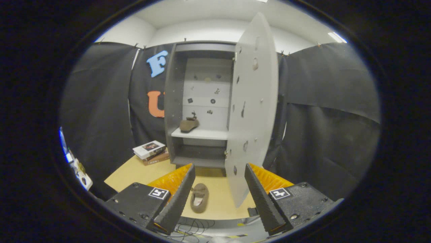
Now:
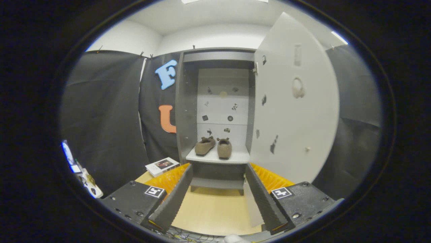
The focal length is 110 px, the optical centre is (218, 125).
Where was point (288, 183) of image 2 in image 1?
on the gripper
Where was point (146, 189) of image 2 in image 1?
on the gripper
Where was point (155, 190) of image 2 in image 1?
on the gripper
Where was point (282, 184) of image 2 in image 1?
on the gripper
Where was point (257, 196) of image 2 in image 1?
on the gripper
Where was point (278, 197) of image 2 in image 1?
on the gripper
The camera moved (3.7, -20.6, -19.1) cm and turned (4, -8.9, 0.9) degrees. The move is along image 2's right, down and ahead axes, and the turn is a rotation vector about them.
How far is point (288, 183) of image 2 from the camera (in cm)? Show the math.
Match in image 1: it moves with the camera, so can't triangulate
Depth by eye ≈ 8.1 cm
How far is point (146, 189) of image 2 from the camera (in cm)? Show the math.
Match in image 1: it moves with the camera, so can't triangulate
Depth by eye ≈ 6.4 cm
